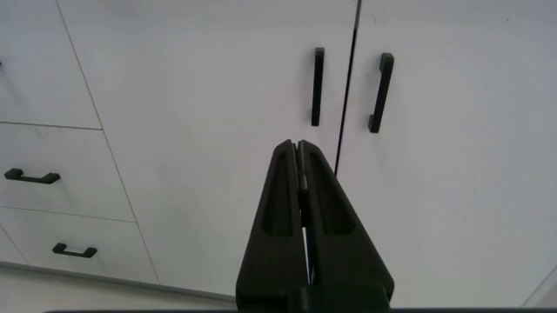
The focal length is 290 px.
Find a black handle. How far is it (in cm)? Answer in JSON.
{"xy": [387, 59], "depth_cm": 32.7}
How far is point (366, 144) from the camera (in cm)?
41.7
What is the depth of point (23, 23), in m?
0.398
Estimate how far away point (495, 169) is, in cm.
40.7
